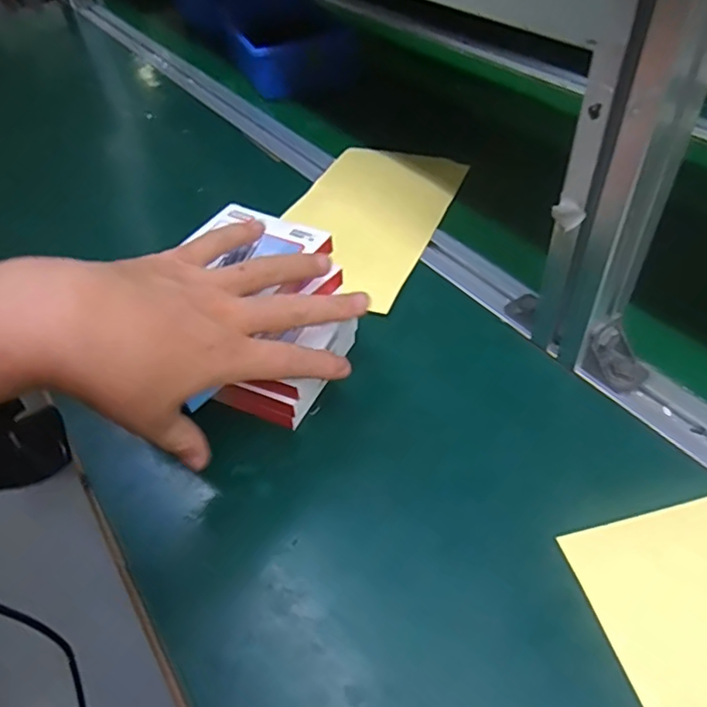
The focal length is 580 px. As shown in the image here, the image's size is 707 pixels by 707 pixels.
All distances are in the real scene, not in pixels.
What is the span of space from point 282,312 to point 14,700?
104.4 cm

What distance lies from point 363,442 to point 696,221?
0.41 meters

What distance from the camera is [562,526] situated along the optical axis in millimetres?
314

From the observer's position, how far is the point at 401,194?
1.803 ft

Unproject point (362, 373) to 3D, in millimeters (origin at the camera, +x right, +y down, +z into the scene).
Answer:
(6, 14, 405)

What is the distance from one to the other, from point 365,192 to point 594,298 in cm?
27.8

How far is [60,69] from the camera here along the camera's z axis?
1.43m

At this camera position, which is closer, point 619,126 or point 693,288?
point 619,126

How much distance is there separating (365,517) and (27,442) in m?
0.18

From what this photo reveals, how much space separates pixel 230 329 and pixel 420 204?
0.30m

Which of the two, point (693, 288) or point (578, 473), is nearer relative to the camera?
point (578, 473)

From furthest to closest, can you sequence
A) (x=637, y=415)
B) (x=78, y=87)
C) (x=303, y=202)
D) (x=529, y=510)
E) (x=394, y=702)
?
1. (x=78, y=87)
2. (x=303, y=202)
3. (x=637, y=415)
4. (x=529, y=510)
5. (x=394, y=702)

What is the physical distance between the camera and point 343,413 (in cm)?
38.2

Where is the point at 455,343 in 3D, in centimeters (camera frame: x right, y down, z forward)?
(7.5, -0.8, 42.8)

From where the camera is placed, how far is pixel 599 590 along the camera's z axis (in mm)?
290

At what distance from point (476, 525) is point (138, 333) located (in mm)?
203

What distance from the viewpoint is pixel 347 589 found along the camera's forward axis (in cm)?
29.6

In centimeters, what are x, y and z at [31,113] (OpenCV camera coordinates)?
(-84.8, -63.2, 152.7)

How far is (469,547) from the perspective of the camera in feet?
1.01

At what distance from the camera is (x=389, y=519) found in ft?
1.06

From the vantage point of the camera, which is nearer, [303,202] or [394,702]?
[394,702]

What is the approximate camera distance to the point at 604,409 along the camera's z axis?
14.85 inches

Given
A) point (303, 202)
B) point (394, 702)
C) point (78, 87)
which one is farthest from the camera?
point (78, 87)
